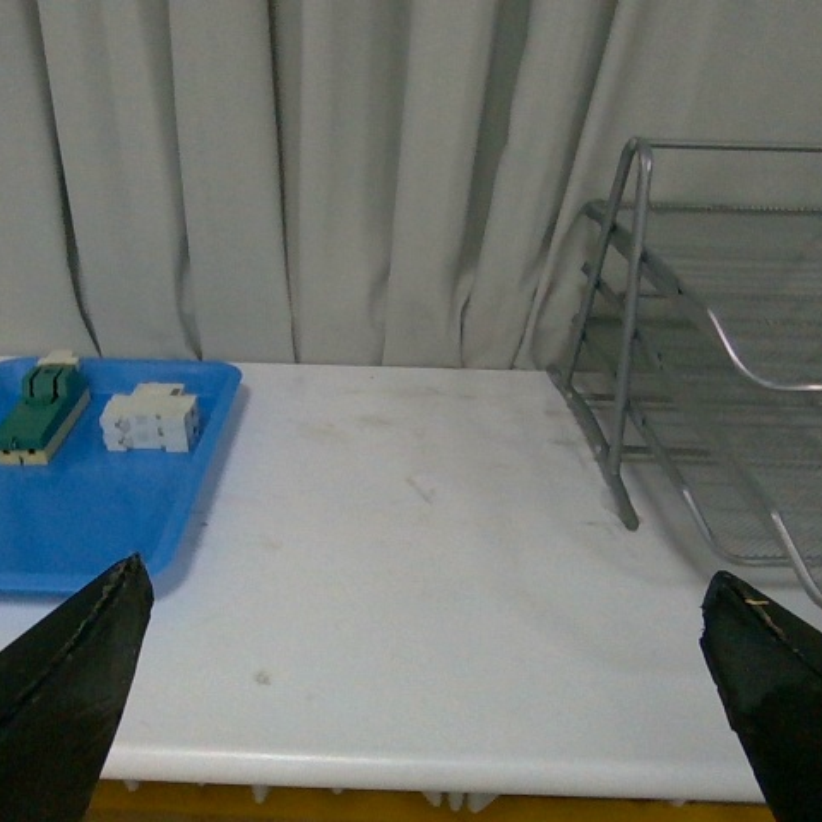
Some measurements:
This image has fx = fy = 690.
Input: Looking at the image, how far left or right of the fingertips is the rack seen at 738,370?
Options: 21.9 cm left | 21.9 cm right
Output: 21.9 cm right
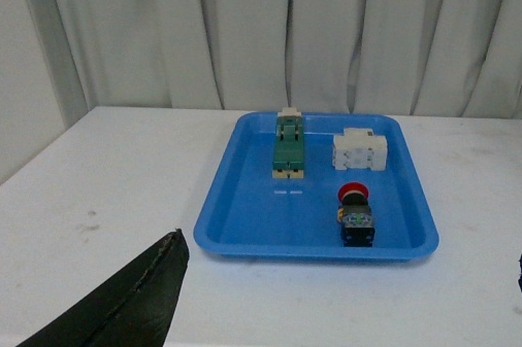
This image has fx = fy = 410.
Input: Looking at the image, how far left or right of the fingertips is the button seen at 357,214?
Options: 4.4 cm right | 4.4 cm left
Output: 4.4 cm right
